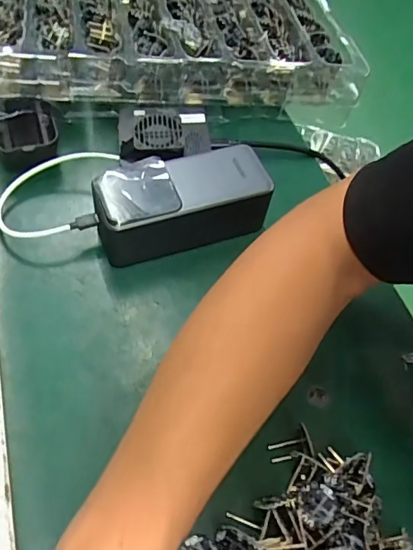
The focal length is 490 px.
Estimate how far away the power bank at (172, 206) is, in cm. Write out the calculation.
Edges: (96, 224), (273, 180)
Real size ~ 14.0 cm
Size in the image = sqrt((273 - 96)**2 + (224 - 180)**2) = 182 px
Depth = focal length * real size / size in the image = 490 * 14.0 / 182 = 37.7 cm
